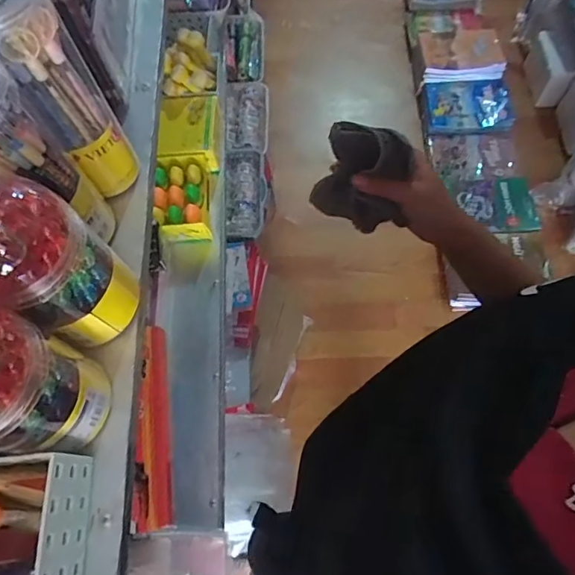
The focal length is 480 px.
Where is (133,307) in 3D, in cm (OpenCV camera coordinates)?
(-12.7, 1.7, 39.2)

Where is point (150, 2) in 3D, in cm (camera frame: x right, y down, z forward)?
(-15.7, -32.5, 54.1)

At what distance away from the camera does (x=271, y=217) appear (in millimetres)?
1559

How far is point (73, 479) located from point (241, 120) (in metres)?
1.158

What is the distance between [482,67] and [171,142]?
48.74 inches

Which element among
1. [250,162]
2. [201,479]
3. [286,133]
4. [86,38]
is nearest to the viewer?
[86,38]

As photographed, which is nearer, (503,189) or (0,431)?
(0,431)

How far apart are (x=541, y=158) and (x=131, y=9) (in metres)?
1.527

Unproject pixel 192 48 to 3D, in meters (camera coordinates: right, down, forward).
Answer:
(-0.176, -0.444, 0.884)

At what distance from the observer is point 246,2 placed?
1502mm

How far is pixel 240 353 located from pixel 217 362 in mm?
390

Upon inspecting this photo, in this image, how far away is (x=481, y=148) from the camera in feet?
5.201

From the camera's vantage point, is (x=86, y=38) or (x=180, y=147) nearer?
(x=86, y=38)

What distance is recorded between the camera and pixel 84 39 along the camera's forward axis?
1.313 ft

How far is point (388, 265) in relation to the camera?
1491 millimetres

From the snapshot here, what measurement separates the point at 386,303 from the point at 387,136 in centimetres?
108.1

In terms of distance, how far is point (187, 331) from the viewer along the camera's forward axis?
0.759 meters

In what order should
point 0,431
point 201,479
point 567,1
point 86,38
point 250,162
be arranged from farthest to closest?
point 567,1 → point 250,162 → point 201,479 → point 86,38 → point 0,431

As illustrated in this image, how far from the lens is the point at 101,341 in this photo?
1.236 ft

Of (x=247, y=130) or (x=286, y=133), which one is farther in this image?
(x=286, y=133)

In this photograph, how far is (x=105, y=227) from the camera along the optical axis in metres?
0.406

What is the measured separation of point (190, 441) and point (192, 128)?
52.8cm

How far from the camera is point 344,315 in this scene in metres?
1.445
